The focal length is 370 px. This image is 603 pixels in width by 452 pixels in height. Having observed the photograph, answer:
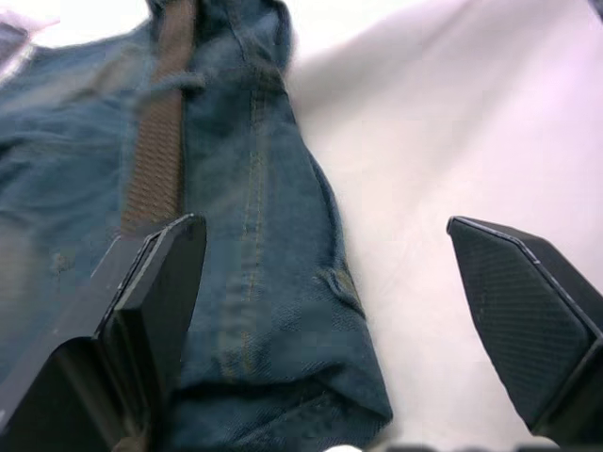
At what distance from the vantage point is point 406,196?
17.6 cm

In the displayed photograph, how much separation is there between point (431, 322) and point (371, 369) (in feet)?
0.09

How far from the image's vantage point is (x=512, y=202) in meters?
0.16

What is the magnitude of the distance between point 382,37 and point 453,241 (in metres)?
0.23

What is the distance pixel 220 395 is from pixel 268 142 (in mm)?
139

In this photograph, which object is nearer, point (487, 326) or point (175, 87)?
point (487, 326)

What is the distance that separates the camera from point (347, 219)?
17.6cm

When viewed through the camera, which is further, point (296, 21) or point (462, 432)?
point (296, 21)

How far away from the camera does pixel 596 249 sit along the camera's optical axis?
0.14 meters

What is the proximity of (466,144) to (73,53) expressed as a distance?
0.45 meters

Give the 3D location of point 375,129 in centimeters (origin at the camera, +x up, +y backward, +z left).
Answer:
(5.5, -21.2, -4.4)

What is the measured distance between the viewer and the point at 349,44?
0.918 feet

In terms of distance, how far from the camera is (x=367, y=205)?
0.18 metres

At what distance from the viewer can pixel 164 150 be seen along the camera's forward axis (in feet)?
0.75

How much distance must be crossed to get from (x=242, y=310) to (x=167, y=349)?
0.08 metres

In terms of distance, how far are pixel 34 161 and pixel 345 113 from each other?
235 mm

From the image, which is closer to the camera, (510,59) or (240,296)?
(240,296)

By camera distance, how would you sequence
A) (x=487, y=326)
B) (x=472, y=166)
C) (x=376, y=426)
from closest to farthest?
(x=487, y=326)
(x=376, y=426)
(x=472, y=166)

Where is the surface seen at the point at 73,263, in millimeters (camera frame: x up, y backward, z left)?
(-21, -202, 122)

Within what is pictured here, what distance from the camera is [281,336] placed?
13.4 cm

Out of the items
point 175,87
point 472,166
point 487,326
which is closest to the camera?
point 487,326

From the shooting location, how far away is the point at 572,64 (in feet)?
0.66

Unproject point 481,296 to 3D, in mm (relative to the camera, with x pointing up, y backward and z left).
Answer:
(-16, -86, -43)
